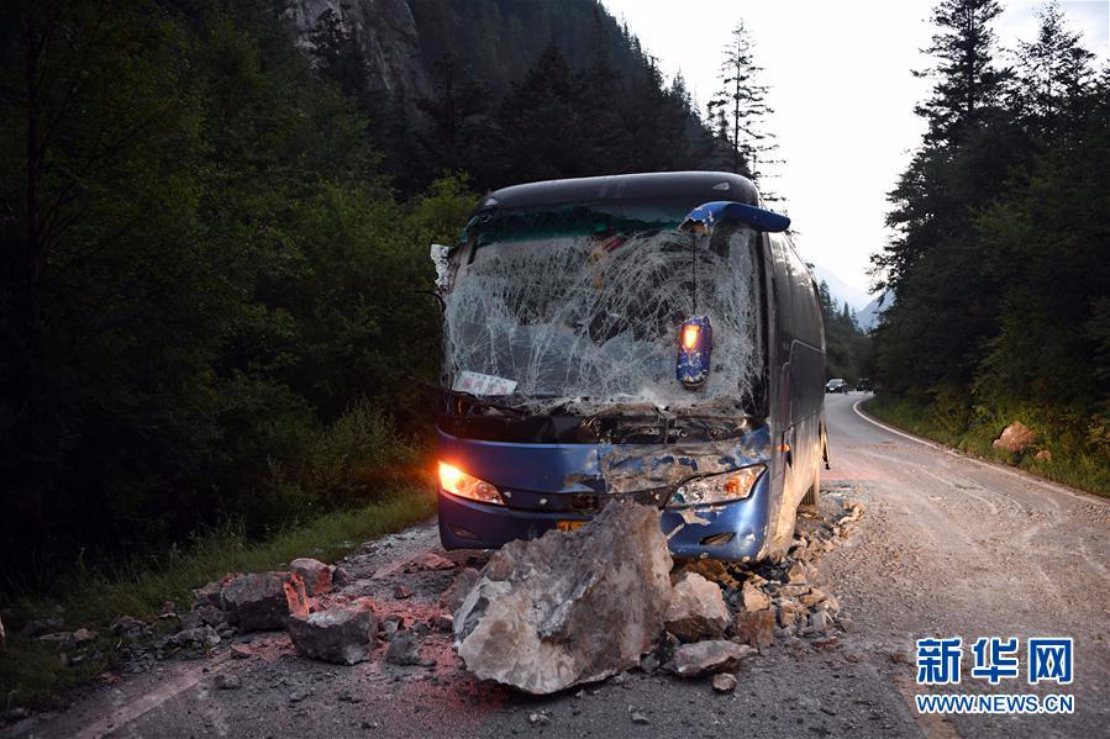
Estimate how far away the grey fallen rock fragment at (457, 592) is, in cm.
473.0
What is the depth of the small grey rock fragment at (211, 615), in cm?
455.9
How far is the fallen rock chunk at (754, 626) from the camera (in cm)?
401.6
